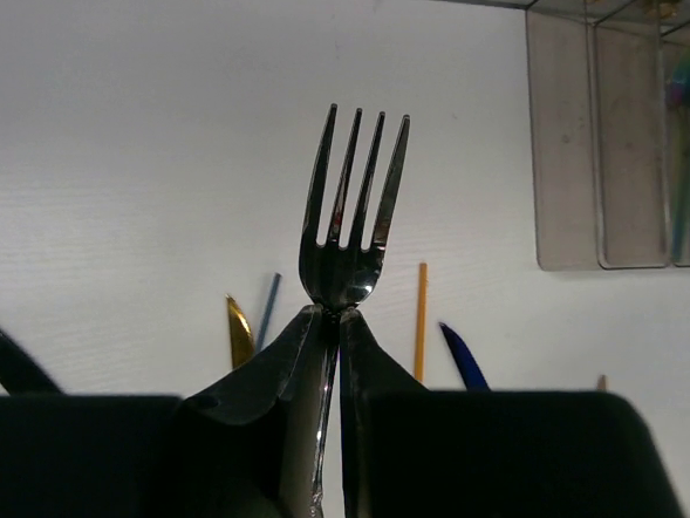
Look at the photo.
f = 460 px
Input: I want to know how far pixel column 564, row 340 is from pixel column 204, row 18. Give it in cm. Reply in plain English.
Output: Taking depth into account, pixel column 564, row 340 and pixel column 204, row 18 are 36.0 centimetres apart.
Input: Measure pixel column 532, row 324 to pixel column 7, row 131, straight line. Give it in cm. Reply in plain English.
Output: Pixel column 532, row 324 and pixel column 7, row 131 sit about 37.5 centimetres from each other.
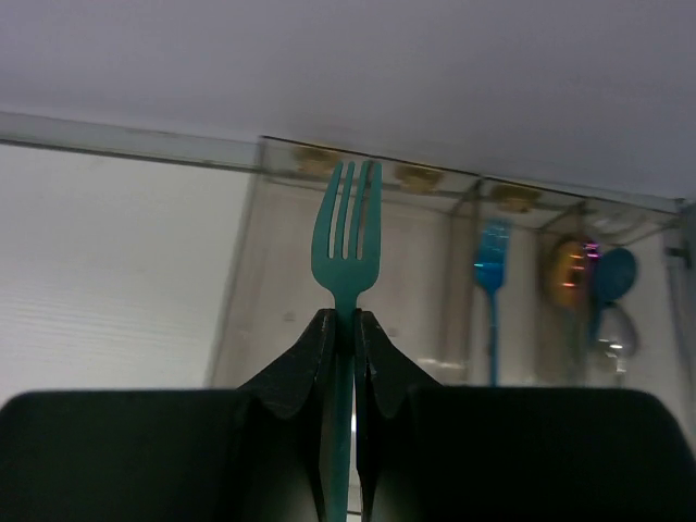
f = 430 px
Input: I want to know how far pixel column 157, row 175 is from pixel column 59, row 67. Give it in cm. Reply in plain English.
Output: Taking depth into account, pixel column 157, row 175 and pixel column 59, row 67 are 9.6 centimetres apart.
Input: Measure pixel column 600, row 324 to pixel column 669, row 368, straight line. Give it in cm. Reply in plain English.
Output: Pixel column 600, row 324 and pixel column 669, row 368 sit about 6.9 centimetres from each other.
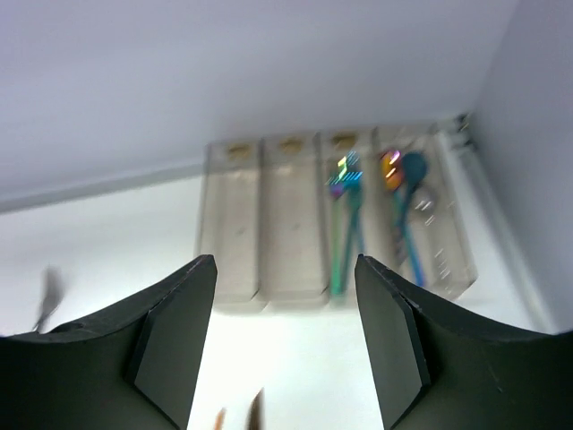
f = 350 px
Input: I want to know how far pixel column 459, row 252 is from pixel column 93, row 255. Give it in cm. Reply in plain English.
Output: Taking depth into account, pixel column 459, row 252 and pixel column 93, row 255 are 51.0 centimetres apart.
Input: Measure pixel column 558, row 206 to pixel column 146, row 78, straight line. Give it in cm. Reply in plain English.
Output: Pixel column 558, row 206 and pixel column 146, row 78 sit about 50.5 centimetres from each other.
